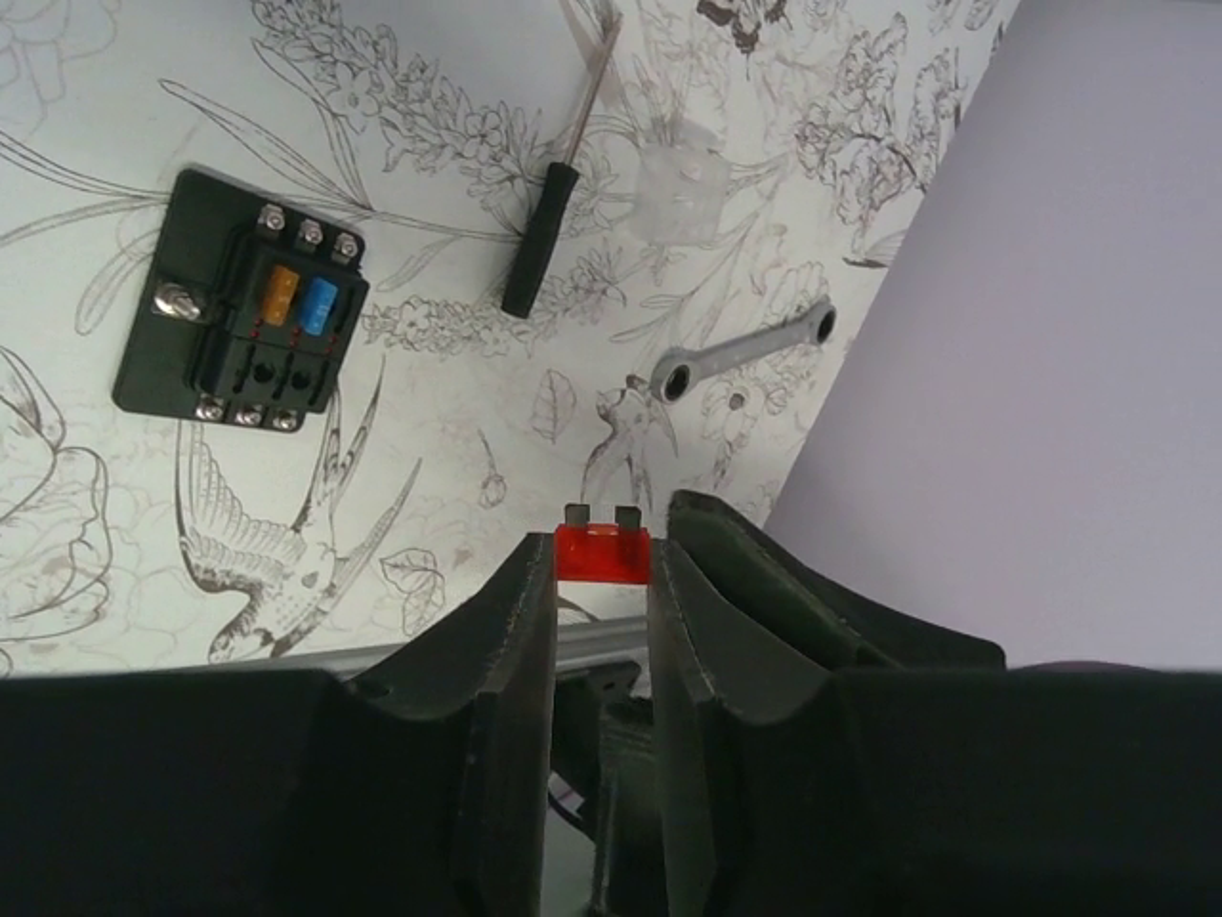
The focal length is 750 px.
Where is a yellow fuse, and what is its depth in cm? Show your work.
Pixel: (281, 285)
Edges: (268, 324), (287, 268)
Size in pixels = √((287 - 268)² + (324 - 268)²) = 59 px
True size ≈ 2.1 cm
Distance = focal length · true size / size in pixels = 750 · 2.1 / 59 = 26.7 cm
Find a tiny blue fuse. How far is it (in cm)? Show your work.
Pixel: (319, 297)
Edges: (306, 331), (326, 281)
Size in pixels = √((326 - 306)² + (331 - 281)²) = 54 px
True size ≈ 1.9 cm
Distance = focal length · true size / size in pixels = 750 · 1.9 / 54 = 26.4 cm
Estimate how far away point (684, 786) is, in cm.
9.0
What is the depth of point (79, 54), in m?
0.21
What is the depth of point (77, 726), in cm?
3.3
